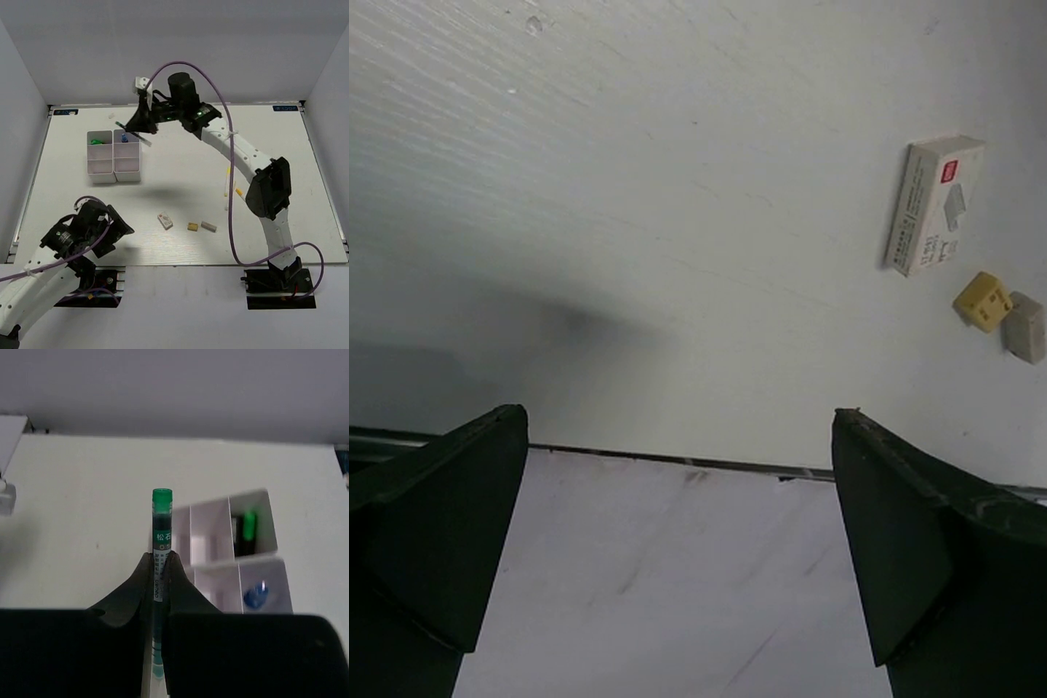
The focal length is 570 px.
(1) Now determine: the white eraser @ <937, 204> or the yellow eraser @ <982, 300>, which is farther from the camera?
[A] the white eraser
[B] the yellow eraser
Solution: B
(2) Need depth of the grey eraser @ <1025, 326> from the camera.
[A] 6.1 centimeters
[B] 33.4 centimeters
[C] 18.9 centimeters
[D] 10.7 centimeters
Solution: B
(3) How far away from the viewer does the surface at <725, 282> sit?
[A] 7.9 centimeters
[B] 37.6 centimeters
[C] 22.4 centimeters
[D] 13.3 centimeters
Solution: C
